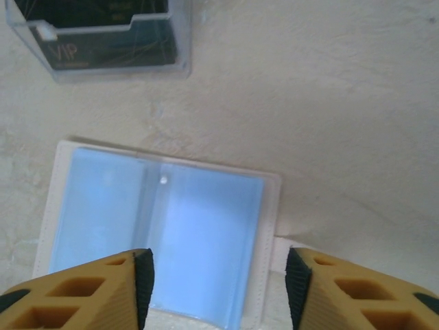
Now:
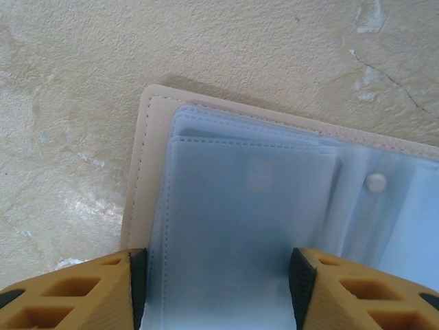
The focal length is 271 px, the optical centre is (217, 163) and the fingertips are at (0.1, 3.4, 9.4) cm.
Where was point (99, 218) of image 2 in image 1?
[38, 215]
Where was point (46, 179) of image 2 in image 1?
[15, 197]
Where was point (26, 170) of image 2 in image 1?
[6, 194]
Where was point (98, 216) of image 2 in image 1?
[38, 214]
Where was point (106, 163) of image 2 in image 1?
[43, 187]
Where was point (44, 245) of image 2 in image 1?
[10, 232]
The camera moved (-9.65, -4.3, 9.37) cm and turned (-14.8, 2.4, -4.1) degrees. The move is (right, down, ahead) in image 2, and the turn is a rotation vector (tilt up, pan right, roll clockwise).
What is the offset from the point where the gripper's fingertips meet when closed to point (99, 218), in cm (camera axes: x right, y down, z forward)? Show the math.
Match in image 1: (38, 215)
Lens distortion: small
Corrected for the turn = (38, 215) rotated by (14.8, -2.4, 4.1) degrees = (22, 131)
Shift in y = 131 - 218 = -87 px
Pixels from centre = 131 - 163 = -32 px
Depth = (focal length * move down - pixels from centre * move ahead) / shift = (271 * (-4.3) - (-32) * 9.37) / (-87) = (-1165.3 - (-299.84)) / (-87) = -865.46 / (-87) = 9.9 cm
Right of the camera = (x - centre x) * depth / focal length = (99 - 217) * 9.9 / 271 = -4.3 cm
Down from the camera = (y - centre y) * depth / focal length = (218 - 163) * 9.9 / 271 = 2.0 cm
Offset = (right, down, depth) - fingertips = (-4.3, 2.0, 9.9) - (0.1, 3.4, 9.4) = (-4.4, -1.4, 0.5) cm
Is that point where the fingertips would close? maybe
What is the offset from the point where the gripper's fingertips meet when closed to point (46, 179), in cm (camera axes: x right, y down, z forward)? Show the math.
Match in image 1: (15, 197)
Lens distortion: small
Corrected for the turn = (15, 197) rotated by (14.8, -2.4, 4.1) degrees = (-4, 111)
Shift in y = 111 - 179 = -68 px
Pixels from centre = 111 - 163 = -52 px
Depth = (focal length * move down - pixels from centre * move ahead) / shift = (271 * (-4.3) - (-52) * 9.37) / (-68) = (-1165.3 - (-487.24)) / (-68) = -678.06 / (-68) = 10.0 cm
Right of the camera = (x - centre x) * depth / focal length = (46 - 217) * 10.0 / 271 = -6.3 cm
Down from the camera = (y - centre y) * depth / focal length = (179 - 163) * 10.0 / 271 = 0.6 cm
Offset = (right, down, depth) - fingertips = (-6.3, 0.6, 10.0) - (0.1, 3.4, 9.4) = (-6.4, -2.8, 0.6) cm
Is that point where the fingertips would close? no
